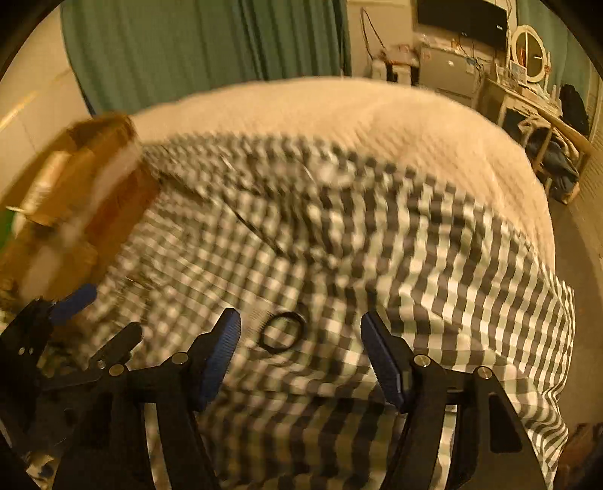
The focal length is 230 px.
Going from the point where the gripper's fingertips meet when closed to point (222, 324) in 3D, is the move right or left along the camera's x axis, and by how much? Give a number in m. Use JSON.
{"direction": "left", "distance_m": 0.035}

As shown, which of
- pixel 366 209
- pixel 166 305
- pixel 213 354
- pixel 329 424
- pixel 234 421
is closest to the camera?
pixel 213 354

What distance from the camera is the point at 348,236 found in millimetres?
176

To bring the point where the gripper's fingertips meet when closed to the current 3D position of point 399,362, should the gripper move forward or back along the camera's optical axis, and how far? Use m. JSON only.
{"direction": "back", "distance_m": 0.057}

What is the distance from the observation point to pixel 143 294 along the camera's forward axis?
21.5cm

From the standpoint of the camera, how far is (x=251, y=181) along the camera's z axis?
0.23m

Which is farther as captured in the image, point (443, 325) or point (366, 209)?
point (366, 209)

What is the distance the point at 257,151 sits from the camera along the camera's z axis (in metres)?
0.23

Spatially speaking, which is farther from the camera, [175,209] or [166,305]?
[175,209]

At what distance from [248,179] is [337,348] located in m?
0.18

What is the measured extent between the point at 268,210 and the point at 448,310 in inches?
7.03

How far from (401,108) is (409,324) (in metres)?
0.23

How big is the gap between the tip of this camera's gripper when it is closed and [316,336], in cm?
4.0

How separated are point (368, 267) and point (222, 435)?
0.531 ft

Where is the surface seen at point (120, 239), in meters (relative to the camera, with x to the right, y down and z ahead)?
(-0.245, -0.017, 0.246)

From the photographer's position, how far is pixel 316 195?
0.19 meters

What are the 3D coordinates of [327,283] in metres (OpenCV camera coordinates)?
(0.020, 0.024, 0.176)

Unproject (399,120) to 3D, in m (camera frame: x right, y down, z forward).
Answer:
(0.102, -0.138, 0.200)

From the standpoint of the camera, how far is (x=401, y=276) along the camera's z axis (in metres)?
0.15

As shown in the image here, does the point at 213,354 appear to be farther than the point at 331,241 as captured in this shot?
No

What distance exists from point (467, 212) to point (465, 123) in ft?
0.46

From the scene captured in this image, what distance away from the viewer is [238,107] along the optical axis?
28.1 centimetres

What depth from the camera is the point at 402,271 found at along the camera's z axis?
0.15 meters

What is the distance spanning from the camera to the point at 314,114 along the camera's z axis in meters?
0.24

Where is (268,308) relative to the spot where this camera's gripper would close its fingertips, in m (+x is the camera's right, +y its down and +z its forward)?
(-0.028, 0.011, 0.061)

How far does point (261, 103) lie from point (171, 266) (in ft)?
0.82

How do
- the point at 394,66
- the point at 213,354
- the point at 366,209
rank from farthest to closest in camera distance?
the point at 394,66
the point at 366,209
the point at 213,354
